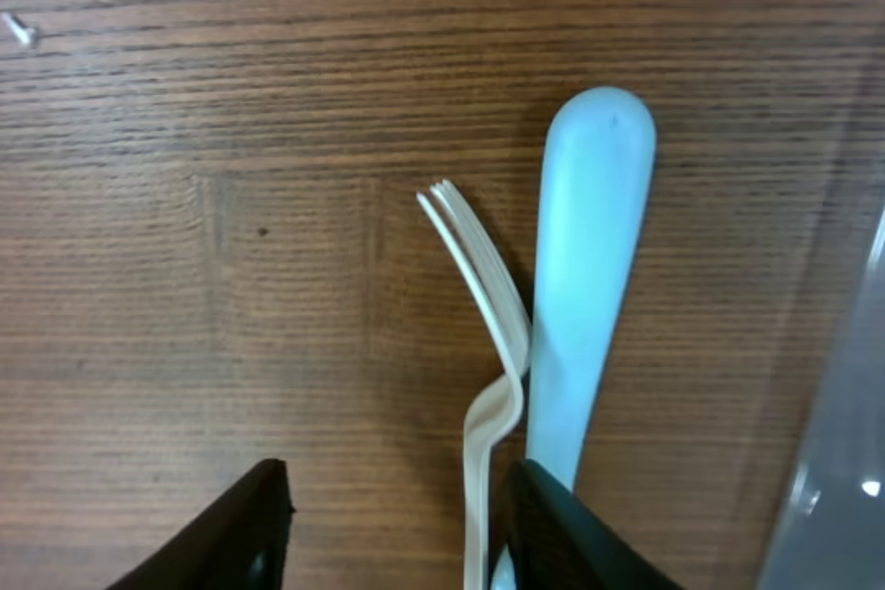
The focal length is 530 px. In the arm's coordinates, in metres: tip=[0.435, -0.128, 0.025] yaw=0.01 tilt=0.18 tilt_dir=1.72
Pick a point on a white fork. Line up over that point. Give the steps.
White fork: at (492, 417)
Where the gripper would land: (403, 393)
Offset right in the image ≈ 0.021 m
Offset up in the image ≈ -0.004 m
Image right, in the arm's axes = (cos(yaw), sin(yaw)) = (cos(0.01), sin(0.01)) = (1.000, 0.010)
Image up, in the arm's axes = (-sin(yaw), cos(yaw)) = (-0.010, 1.000)
Move = offset right · image right + offset up · image up = 0.021 · (1.000, 0.010) + (-0.004) · (-0.010, 1.000) = (0.021, -0.004) m
Target = tip + move = (0.435, -0.128) + (0.021, -0.004) = (0.456, -0.132) m
Distance to move = √(0.021² + (-0.004)²) = 0.021 m
Lined up already (within 0.02 m)? 0.021 ≥ 0.02, so no
